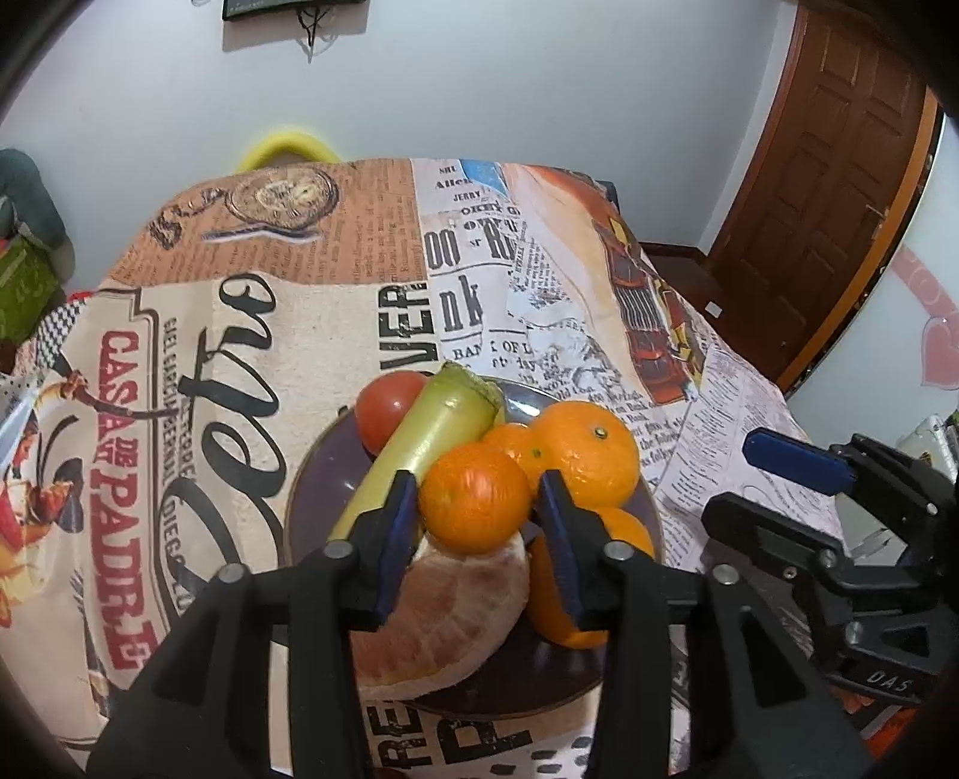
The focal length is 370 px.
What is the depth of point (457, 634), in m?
0.100
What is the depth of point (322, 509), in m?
0.158
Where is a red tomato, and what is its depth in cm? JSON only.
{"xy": [384, 401], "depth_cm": 17.3}
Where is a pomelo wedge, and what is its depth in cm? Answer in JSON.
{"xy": [457, 609], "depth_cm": 10.6}
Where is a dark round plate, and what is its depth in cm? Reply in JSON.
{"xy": [531, 675], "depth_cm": 12.4}
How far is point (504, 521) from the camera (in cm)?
11.1
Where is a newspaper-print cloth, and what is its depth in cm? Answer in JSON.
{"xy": [271, 290], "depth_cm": 25.3}
